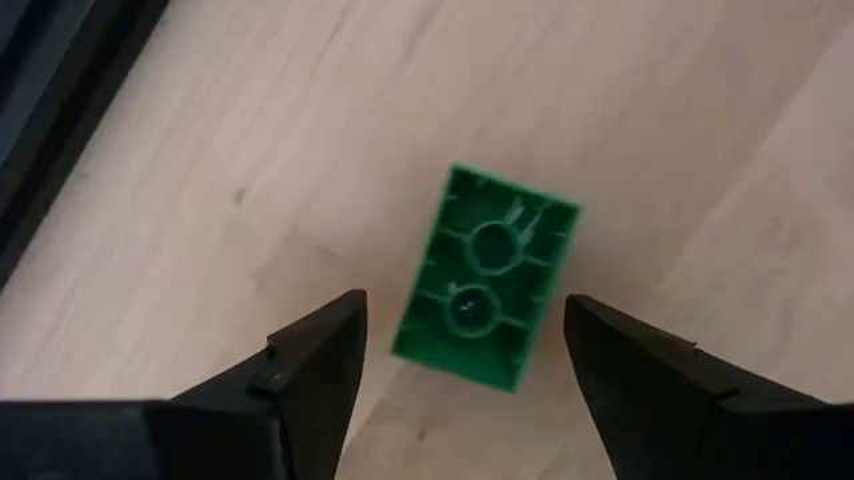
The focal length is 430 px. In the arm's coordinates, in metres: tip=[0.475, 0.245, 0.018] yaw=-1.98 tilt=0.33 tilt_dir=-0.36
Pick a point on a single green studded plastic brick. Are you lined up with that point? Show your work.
Single green studded plastic brick: at (489, 278)
Spot straight below the gripper: (468, 314)
Gap right in the image ≈ 0.005 m
Gap up in the image ≈ 0.010 m
Image right, in the arm's axes = (cos(yaw), sin(yaw)) = (cos(-1.98), sin(-1.98)) = (-0.398, -0.917)
Image up, in the arm's axes = (-sin(yaw), cos(yaw)) = (0.917, -0.398)
Move = gap right × image right + gap up × image up = 0.005 × (-0.398, -0.917) + 0.010 × (0.917, -0.398) = (0.007, -0.009) m
Target = tip + move = (0.475, 0.245) + (0.007, -0.009) = (0.482, 0.236) m
Length of the move = √(0.007² + (-0.009)²) = 0.011 m
Lined up (within 0.02 m)? 0.011 < 0.02, so yes
